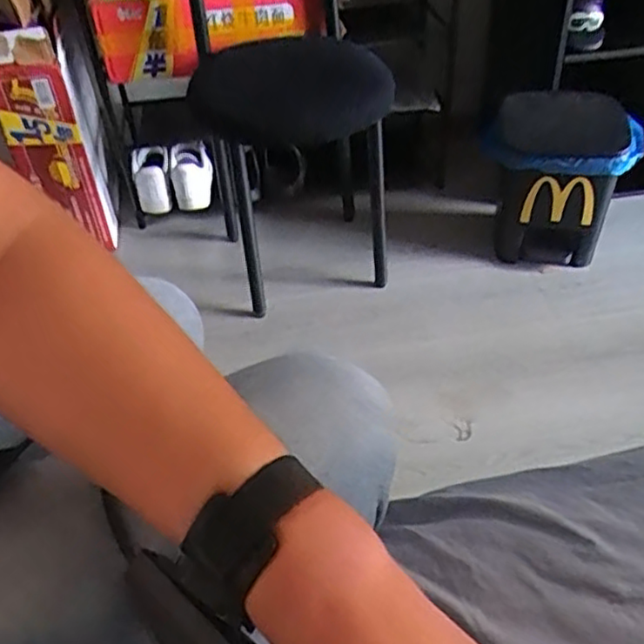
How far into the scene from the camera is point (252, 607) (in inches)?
11.22

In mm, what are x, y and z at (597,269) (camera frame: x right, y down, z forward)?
(614, -117, 1499)

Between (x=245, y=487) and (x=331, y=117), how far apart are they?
1.139 meters

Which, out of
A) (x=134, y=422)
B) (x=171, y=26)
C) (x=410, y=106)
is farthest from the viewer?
(x=410, y=106)

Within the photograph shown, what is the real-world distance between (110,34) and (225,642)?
1.282 m

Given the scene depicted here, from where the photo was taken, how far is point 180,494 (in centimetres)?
29.4

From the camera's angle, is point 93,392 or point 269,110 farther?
point 269,110

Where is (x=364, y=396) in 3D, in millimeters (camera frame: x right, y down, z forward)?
(29, 52, 467)

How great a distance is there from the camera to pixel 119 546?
13.74 inches

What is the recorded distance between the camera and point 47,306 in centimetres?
31.4

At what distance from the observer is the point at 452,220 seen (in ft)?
5.617

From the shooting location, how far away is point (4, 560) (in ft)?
1.120

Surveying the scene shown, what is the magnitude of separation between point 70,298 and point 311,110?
1098 millimetres

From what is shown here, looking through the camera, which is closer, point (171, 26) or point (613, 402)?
point (613, 402)

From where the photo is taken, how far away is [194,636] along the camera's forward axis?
29.7 centimetres

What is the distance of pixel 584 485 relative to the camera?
19.71 inches

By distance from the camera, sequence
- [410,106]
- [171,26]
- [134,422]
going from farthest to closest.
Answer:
[410,106], [171,26], [134,422]

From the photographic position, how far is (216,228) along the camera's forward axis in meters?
1.682

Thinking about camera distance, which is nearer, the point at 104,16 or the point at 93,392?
the point at 93,392

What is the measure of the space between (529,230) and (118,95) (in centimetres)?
108.7

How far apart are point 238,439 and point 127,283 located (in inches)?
3.98

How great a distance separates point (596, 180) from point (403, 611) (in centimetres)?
125.7

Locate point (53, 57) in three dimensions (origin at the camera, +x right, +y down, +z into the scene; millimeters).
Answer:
(-515, -507, 1291)
